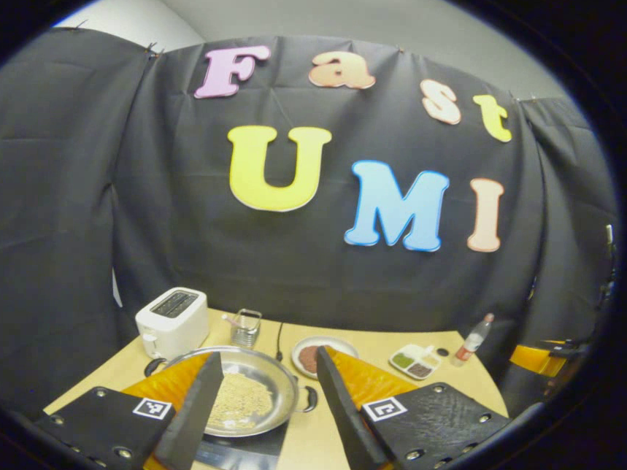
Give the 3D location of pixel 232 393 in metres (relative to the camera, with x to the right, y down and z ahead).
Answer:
(-0.167, 0.423, 0.400)

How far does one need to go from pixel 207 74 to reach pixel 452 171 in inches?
41.71

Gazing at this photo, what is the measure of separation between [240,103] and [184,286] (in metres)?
0.85

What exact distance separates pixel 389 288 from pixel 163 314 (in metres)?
0.77

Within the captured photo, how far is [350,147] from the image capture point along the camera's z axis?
2.426 ft

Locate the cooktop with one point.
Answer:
(242, 456)

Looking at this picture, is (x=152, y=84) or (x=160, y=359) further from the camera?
(x=152, y=84)

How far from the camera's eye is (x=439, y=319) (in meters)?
0.88

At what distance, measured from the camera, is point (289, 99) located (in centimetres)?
69.9

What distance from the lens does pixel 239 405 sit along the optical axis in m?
0.37

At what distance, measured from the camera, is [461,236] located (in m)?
0.81

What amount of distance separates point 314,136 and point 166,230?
0.68m

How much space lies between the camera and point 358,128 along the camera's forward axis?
2.386 ft

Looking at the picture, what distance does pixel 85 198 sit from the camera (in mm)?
554

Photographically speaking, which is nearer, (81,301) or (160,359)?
(160,359)

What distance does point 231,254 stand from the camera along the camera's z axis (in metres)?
0.80

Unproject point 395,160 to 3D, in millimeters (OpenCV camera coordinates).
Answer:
(297, -295, 751)
